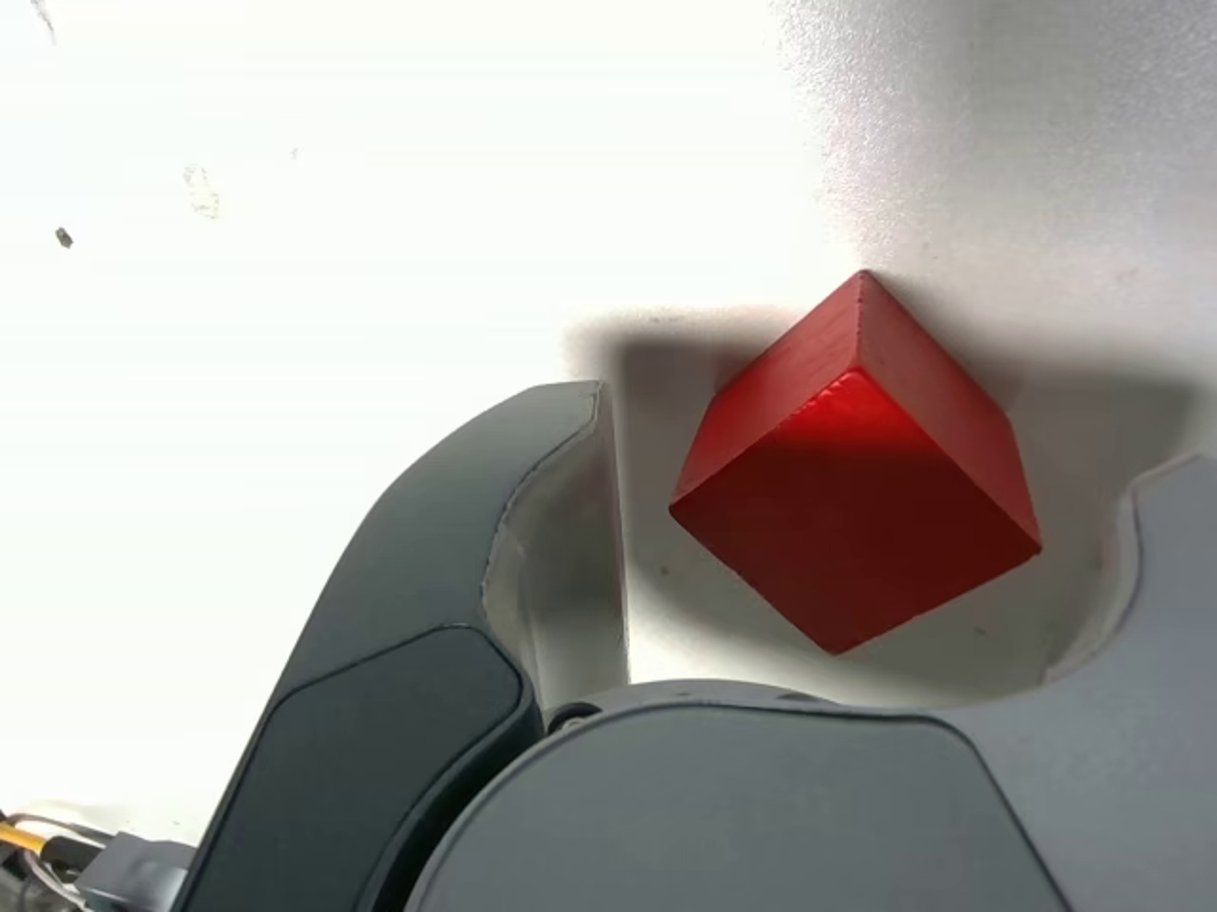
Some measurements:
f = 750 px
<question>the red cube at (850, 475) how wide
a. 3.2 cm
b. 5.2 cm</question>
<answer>b.</answer>
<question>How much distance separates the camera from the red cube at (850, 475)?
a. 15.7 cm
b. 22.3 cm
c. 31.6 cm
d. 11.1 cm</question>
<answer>d.</answer>
